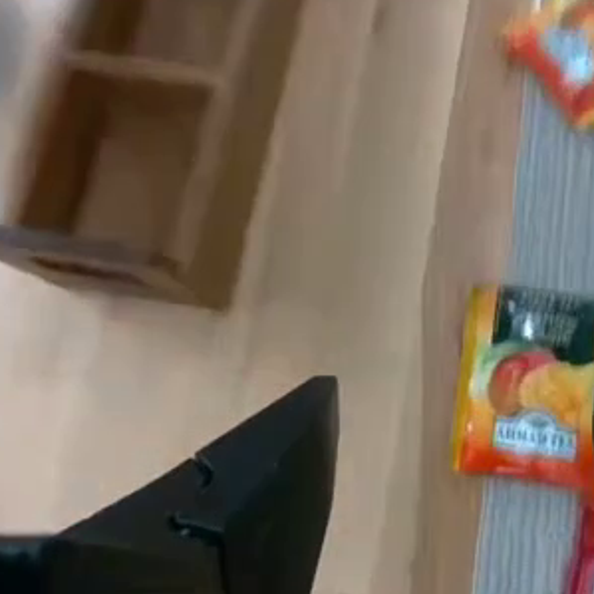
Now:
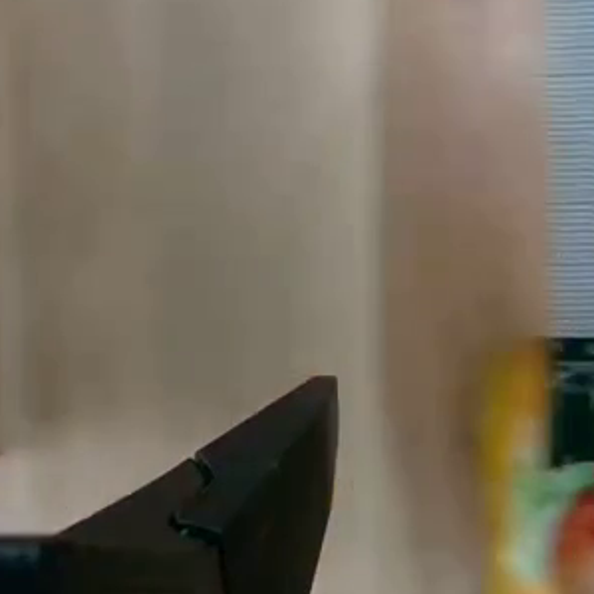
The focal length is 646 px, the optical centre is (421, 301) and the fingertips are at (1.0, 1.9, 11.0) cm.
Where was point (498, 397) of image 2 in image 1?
[472, 305]
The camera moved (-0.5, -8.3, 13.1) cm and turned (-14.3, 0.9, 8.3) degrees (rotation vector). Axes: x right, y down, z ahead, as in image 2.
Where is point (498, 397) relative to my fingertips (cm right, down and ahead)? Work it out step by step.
Same point in image 1: (472, 305)
Lens distortion: small
Without the rotation = (472, 305) rotated by (14.3, -0.9, -8.3) degrees = (451, 134)
Shift in y = 134 - 397 = -263 px
Pixels from centre = 134 - 301 = -167 px
Depth = (focal length · move down - pixels from centre · move ahead) / shift = (646 · (-8.3) - (-167) · 13.1) / (-263) = (-5361.8 - (-2187.7)) / (-263) = -3174.1 / (-263) = 12.1 cm
Right of the camera = (x - centre x) · depth / focal length = (498 - 421) · 12.1 / 646 = 1.4 cm
Down from the camera = (y - centre y) · depth / focal length = (397 - 301) · 12.1 / 646 = 1.8 cm
Offset = (right, down, depth) - fingertips = (1.4, 1.8, 12.1) - (1.0, 1.9, 11.0) = (0.4, -0.1, 1.1) cm
Between the fingers? maybe
